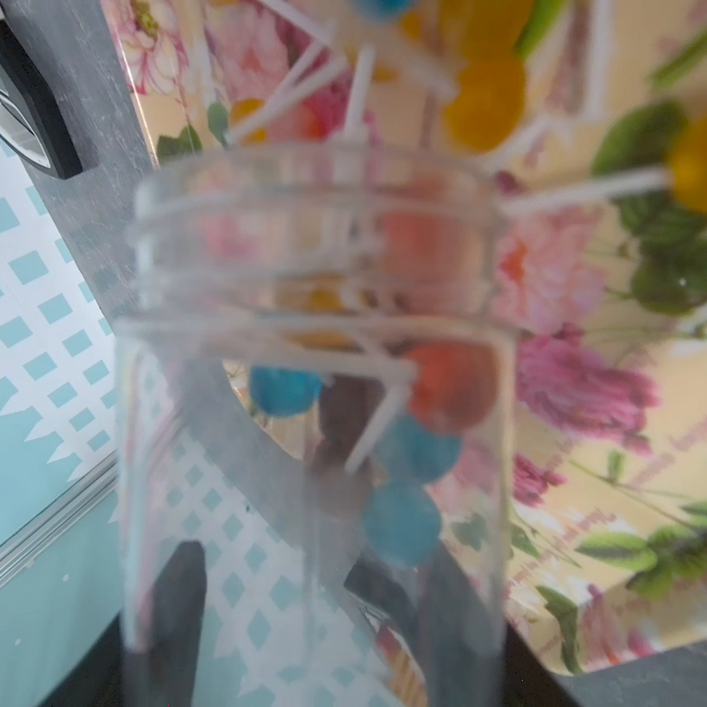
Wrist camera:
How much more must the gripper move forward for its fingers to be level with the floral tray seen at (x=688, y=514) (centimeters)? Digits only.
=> 0.9
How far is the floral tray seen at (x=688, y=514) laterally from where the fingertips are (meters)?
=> 0.097 right
